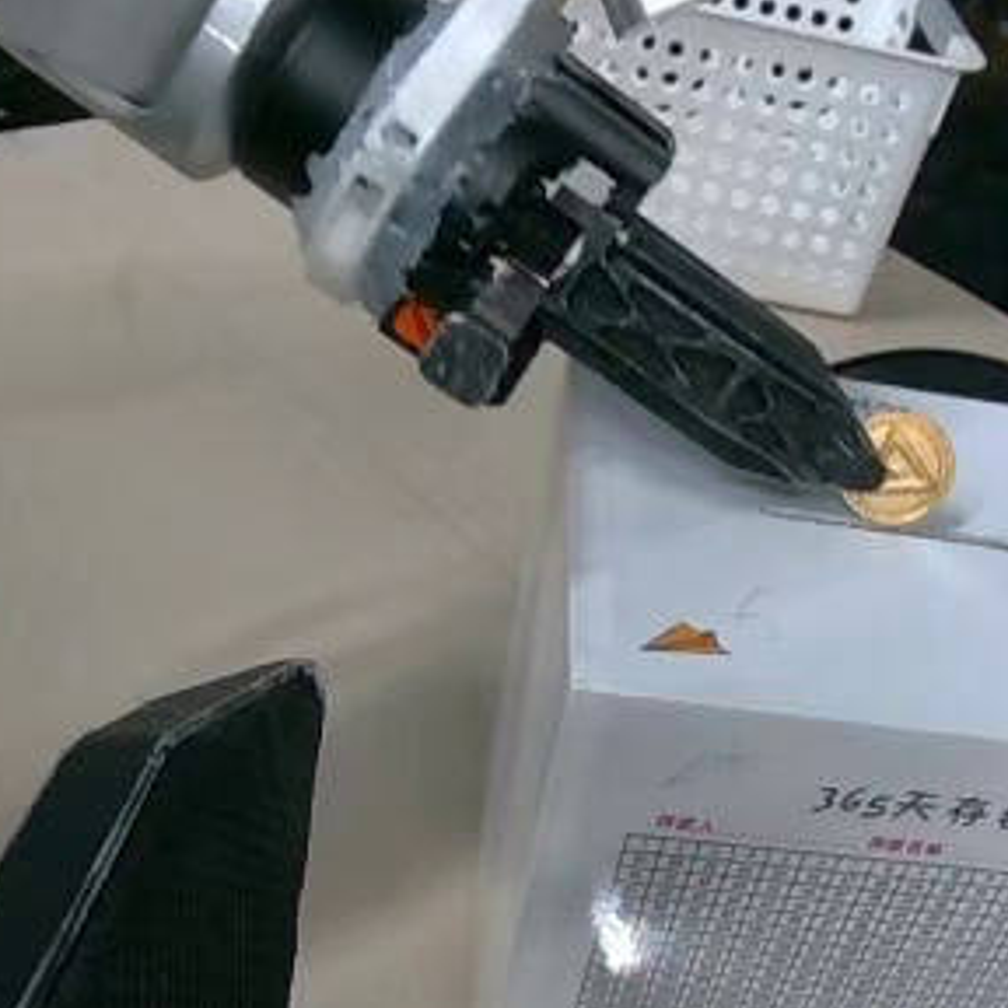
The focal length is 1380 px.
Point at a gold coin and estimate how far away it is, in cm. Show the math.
Location: (901, 467)
Endpoints: (892, 526), (919, 413)
Apparent size = √((919 - 892)² + (526 - 413)²) = 116 px
True size ≈ 2.4 cm
Depth = focal length × true size / apparent size = 1380 × 2.4 / 116 = 28.6 cm
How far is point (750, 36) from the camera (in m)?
0.582
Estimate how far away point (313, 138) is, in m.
0.260
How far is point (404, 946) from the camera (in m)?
0.345
